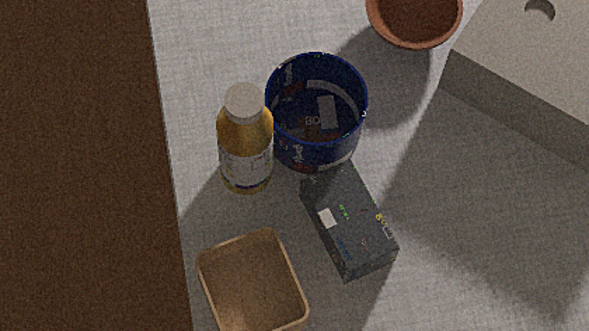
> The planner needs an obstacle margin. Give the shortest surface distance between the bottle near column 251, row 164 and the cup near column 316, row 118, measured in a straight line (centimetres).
0.4cm
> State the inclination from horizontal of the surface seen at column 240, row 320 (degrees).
0°
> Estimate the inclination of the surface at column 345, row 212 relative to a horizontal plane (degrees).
0°
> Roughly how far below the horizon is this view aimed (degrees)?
68°
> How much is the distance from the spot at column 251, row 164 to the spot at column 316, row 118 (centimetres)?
11.0cm
